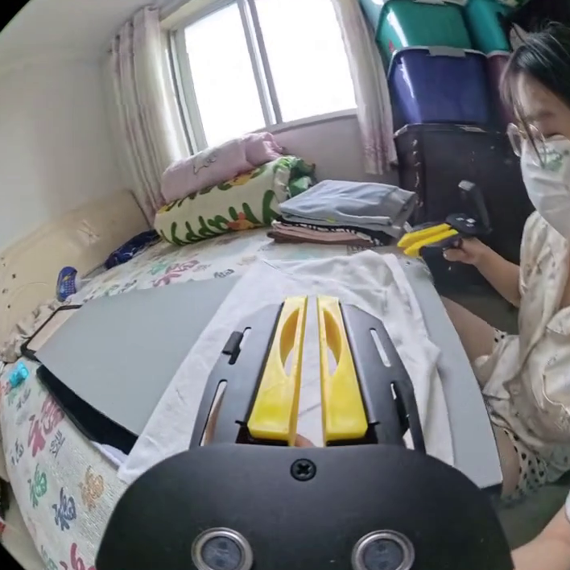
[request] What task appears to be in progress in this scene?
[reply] It appears that clothing is being folded on the bed.
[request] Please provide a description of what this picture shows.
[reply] The picture shows a bedroom in which a masked person sits beside a bed with a patterned sheet, where a white garment lies on a grey board in front of a black and yellow gripper.
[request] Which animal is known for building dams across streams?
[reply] The beaver is known for building dams across streams.
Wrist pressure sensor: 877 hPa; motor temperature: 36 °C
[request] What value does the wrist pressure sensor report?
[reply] 877 hPa
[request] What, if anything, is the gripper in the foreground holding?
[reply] Nothing appears to be held.
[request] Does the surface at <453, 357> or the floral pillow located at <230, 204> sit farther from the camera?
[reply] The floral pillow located at <230, 204>.
